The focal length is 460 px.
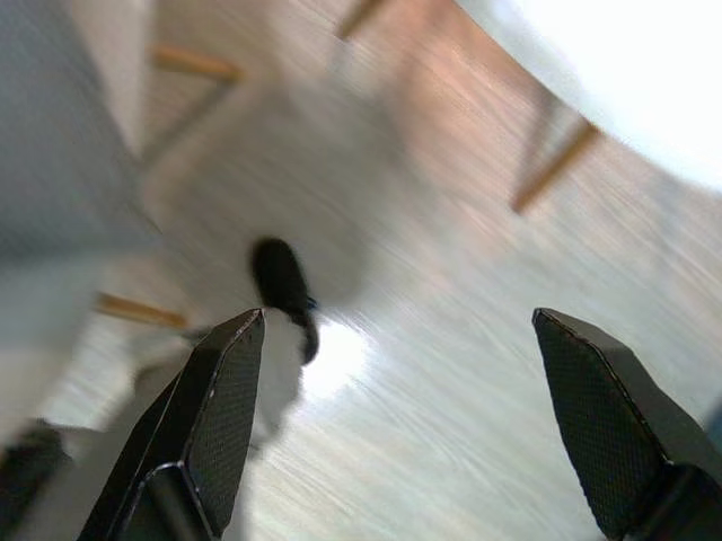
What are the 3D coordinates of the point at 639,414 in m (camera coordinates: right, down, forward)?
(0.044, 0.023, 0.072)

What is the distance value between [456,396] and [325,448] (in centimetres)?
21.2

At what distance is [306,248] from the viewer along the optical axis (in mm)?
677

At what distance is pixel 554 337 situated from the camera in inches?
3.95

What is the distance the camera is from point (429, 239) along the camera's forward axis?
2.181 feet

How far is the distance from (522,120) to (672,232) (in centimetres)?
26.2

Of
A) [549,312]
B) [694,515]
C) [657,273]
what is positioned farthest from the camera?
[657,273]

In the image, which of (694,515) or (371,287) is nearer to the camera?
(694,515)

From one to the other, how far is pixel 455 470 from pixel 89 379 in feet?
1.851

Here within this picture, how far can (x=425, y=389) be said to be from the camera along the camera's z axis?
0.671 m

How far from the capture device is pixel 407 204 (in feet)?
2.185

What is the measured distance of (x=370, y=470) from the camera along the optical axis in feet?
2.249

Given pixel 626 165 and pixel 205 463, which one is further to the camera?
pixel 626 165

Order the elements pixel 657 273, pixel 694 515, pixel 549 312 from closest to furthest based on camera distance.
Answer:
pixel 694 515, pixel 549 312, pixel 657 273

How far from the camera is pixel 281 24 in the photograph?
0.652 metres

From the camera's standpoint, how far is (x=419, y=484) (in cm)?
68.0

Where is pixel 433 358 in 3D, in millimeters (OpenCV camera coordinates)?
(105, 137, 668)

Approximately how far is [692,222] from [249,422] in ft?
2.392

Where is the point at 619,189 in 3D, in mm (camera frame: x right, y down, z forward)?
(364, -106, 642)

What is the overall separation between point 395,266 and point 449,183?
144 millimetres

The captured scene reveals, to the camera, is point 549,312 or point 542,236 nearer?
point 549,312

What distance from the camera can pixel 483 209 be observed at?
25.89 inches

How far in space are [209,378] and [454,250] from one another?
0.606 metres
